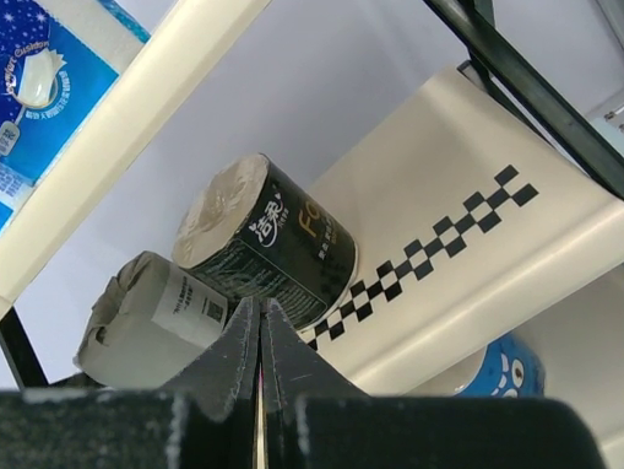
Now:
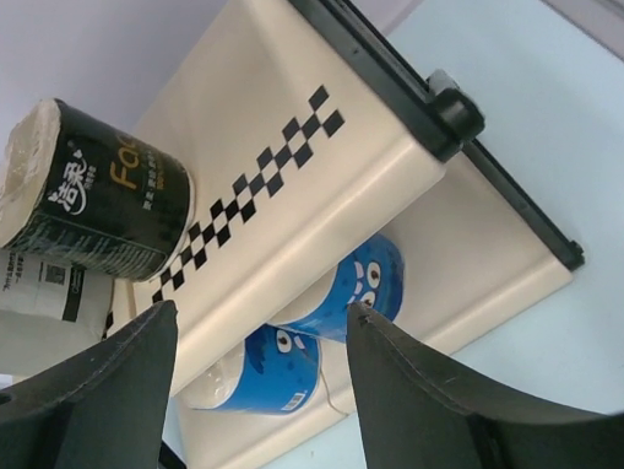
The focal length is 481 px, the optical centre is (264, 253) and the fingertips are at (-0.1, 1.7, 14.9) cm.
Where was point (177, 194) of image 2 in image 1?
[344, 252]
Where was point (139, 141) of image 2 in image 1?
[316, 202]
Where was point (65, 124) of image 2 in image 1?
[270, 171]
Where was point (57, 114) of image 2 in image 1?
[264, 162]
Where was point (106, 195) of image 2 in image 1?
[290, 237]
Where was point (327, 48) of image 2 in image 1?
[524, 130]
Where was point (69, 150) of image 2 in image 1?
[272, 191]
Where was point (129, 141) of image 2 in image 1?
[311, 199]
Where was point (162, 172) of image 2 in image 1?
[335, 230]
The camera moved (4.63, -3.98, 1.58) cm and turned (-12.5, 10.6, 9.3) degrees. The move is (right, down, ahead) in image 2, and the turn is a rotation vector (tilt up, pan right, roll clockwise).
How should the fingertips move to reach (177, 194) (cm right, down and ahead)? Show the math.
In image 1: (344, 252)
Lens distortion: small
Without the rotation = (344, 252) rotated by (12.5, -10.6, -9.3) degrees = (245, 140)
Disparity in x = 245 − 177 = 68 px
Pixels from centre = 245 − 264 = -19 px
Depth = (focal length × move right − pixels from centre × move ahead) / disparity = (481 × 4.63 − (-19) × 1.58) / 68 = (2227.03 − (-30.02)) / 68 = 2257.05 / 68 = 33.2 cm
Right of the camera = (x − centre x) × depth / focal length = (177 − 264) × 33.2 / 481 = -6.0 cm
Down from the camera = (y − centre y) × depth / focal length = (194 − 253) × 33.2 / 481 = -4.1 cm
From the fingertips = (right, down, depth) − fingertips = (-6.0, -4.1, 33.2) − (-0.1, 1.7, 14.9) = (-5.9, -5.8, 18.3) cm
Is that point where the fingertips would close? no
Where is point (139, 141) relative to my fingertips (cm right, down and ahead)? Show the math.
In image 1: (316, 202)
Lens distortion: small
Without the rotation = (316, 202) rotated by (12.5, -10.6, -9.3) degrees = (209, 91)
Disparity in x = 209 − 139 = 70 px
Pixels from centre = 209 − 264 = -55 px
Depth = (focal length × move right − pixels from centre × move ahead) / disparity = (481 × 4.63 − (-55) × 1.58) / 70 = (2227.03 − (-86.9)) / 70 = 2313.93 / 70 = 33.1 cm
Right of the camera = (x − centre x) × depth / focal length = (139 − 264) × 33.1 / 481 = -8.6 cm
Down from the camera = (y − centre y) × depth / focal length = (141 − 253) × 33.1 / 481 = -7.7 cm
From the fingertips = (right, down, depth) − fingertips = (-8.6, -7.7, 33.1) − (-0.1, 1.7, 14.9) = (-8.5, -9.4, 18.2) cm
Is that point where the fingertips would close? no
